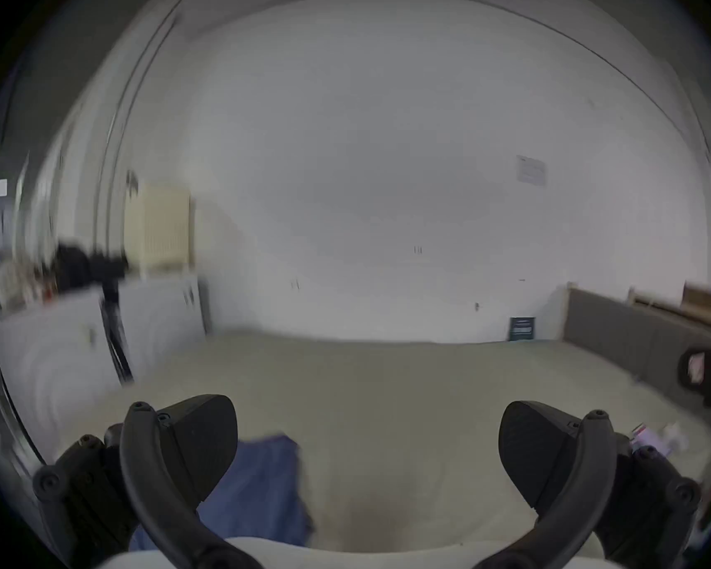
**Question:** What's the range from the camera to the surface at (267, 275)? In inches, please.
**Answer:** 49.1 inches

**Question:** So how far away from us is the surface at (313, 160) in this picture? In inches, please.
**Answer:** 44.2 inches

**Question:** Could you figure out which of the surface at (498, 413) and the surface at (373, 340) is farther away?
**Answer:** The surface at (373, 340)

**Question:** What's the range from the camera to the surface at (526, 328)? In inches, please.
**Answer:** 43.1 inches

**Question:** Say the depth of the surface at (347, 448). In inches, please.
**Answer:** 18.1 inches

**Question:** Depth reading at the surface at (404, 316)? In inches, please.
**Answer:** 46.4 inches

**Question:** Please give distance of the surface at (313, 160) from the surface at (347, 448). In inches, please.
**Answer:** 48.9 inches

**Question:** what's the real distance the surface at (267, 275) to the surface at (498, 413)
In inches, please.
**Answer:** 48.0 inches

